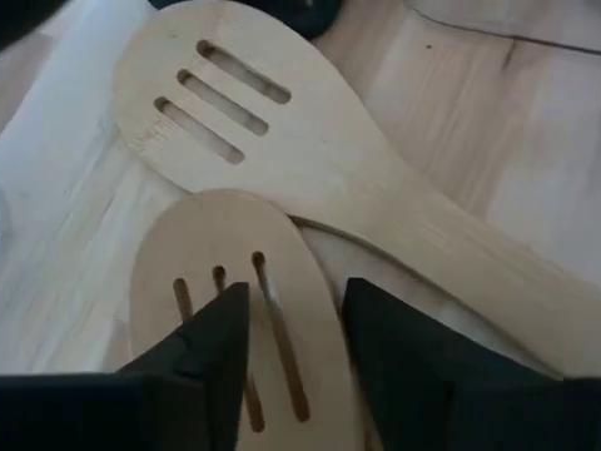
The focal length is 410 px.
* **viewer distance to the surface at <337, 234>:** 0.093 meters
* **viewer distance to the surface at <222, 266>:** 0.096 meters
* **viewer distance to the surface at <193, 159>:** 0.103 meters
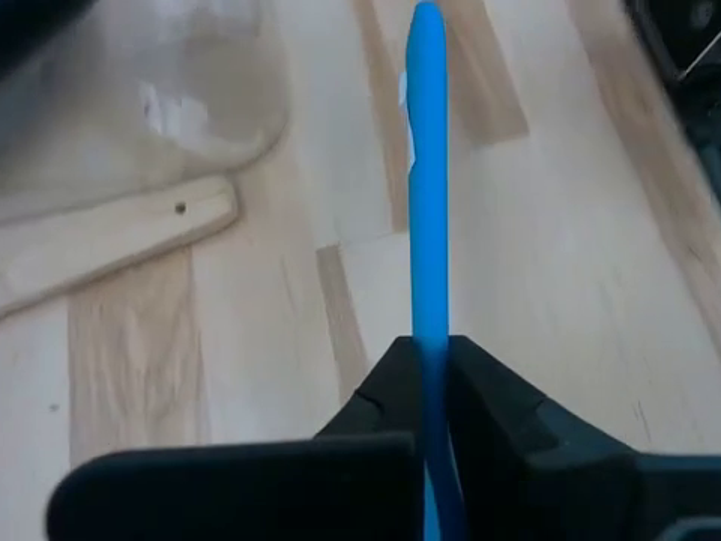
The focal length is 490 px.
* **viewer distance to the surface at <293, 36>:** 0.199 meters
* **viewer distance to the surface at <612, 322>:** 0.151 meters
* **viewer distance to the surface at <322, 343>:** 0.161 meters
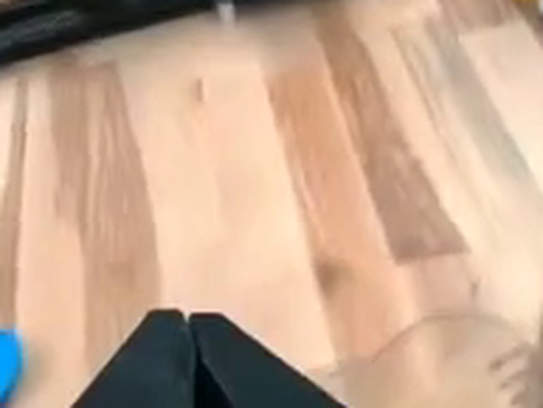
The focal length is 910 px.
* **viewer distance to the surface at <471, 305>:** 0.498 meters
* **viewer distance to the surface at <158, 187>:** 0.594 meters
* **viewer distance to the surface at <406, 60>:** 0.642 meters
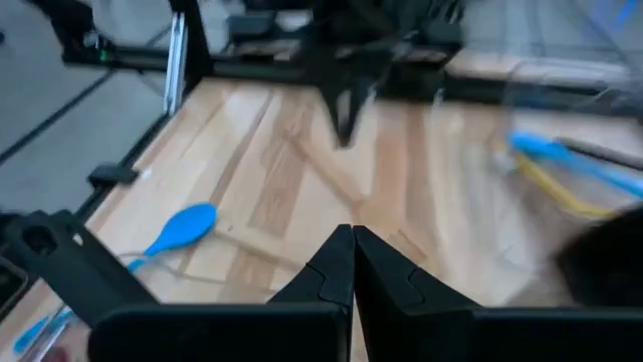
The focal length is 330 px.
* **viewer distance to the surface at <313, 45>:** 0.244 meters
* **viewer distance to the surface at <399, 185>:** 0.413 meters
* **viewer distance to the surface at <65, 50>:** 0.599 meters
